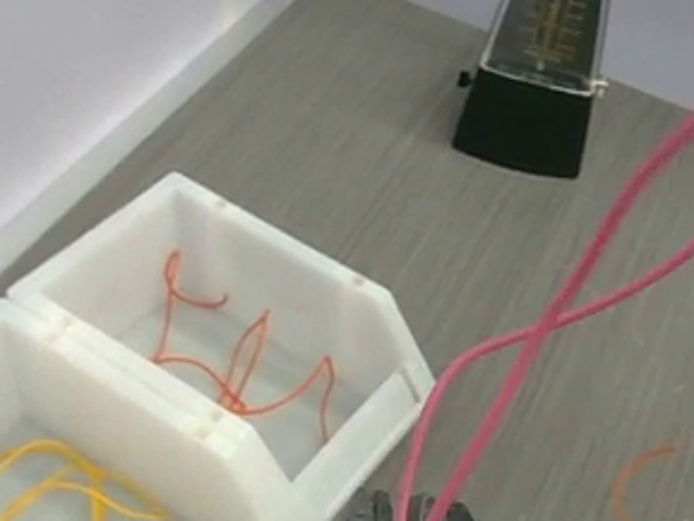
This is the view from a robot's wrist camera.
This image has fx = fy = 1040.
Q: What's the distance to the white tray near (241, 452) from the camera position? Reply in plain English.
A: Roughly 45.8 cm from the viewpoint.
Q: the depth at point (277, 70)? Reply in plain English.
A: I'd estimate 79.5 cm.
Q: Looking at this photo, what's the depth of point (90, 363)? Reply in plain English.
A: 48.3 cm.
